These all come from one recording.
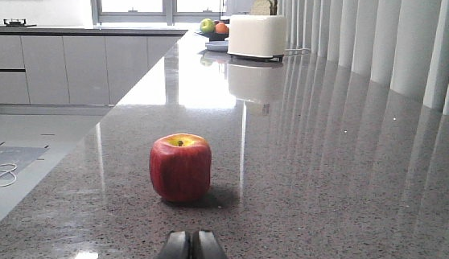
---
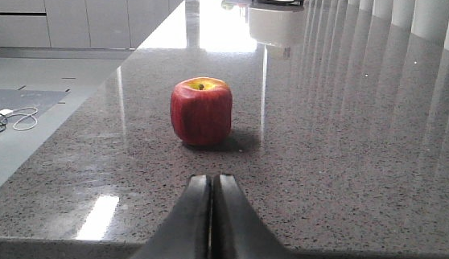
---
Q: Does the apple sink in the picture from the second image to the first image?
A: Yes.
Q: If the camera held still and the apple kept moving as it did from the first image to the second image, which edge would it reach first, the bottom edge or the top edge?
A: The top edge.
